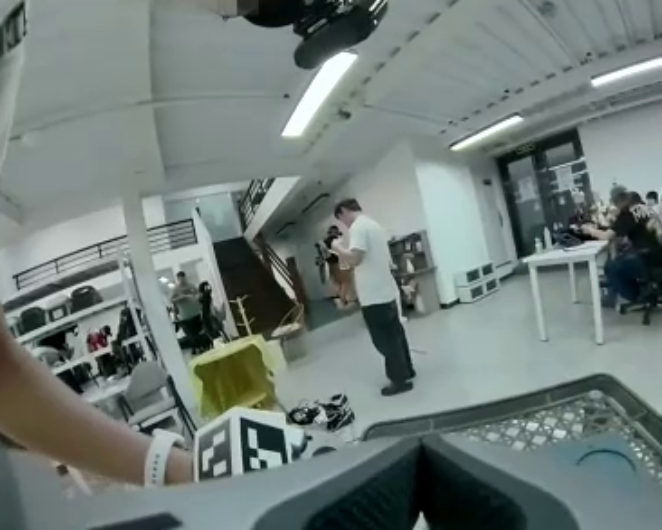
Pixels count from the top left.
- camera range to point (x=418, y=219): 13ft
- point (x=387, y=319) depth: 6ft
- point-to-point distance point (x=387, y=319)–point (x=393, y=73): 8ft
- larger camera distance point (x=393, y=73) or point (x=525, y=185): Point (x=525, y=185)
